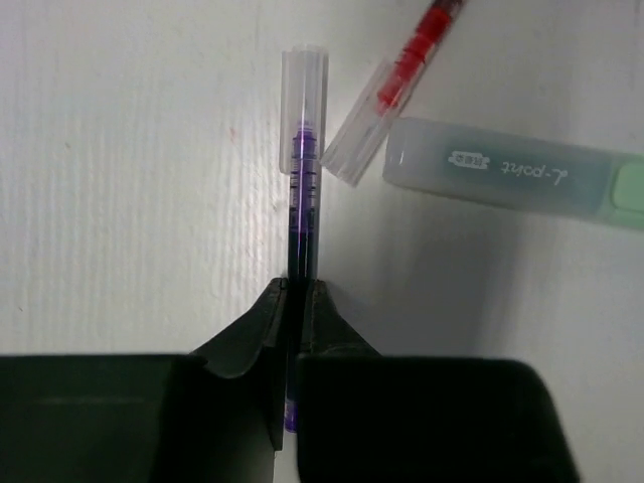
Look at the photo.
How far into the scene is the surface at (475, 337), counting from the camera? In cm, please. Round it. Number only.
15

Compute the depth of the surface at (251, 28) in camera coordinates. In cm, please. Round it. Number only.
14

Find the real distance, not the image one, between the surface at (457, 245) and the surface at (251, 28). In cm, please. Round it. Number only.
11

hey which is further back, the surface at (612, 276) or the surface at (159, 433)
surface at (612, 276)

